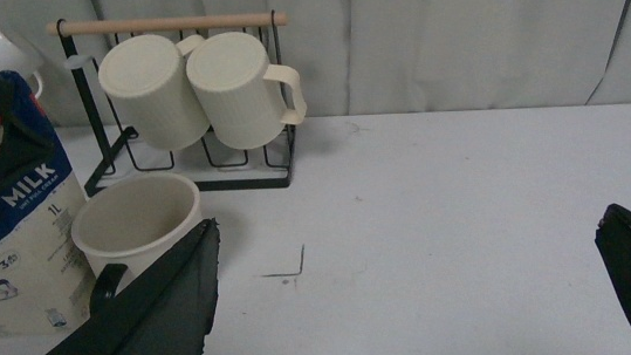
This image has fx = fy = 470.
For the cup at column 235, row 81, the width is 3.4 inches.
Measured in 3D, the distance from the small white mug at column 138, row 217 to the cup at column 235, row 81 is 5.8 inches.
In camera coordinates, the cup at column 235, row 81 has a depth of 16.3 inches.
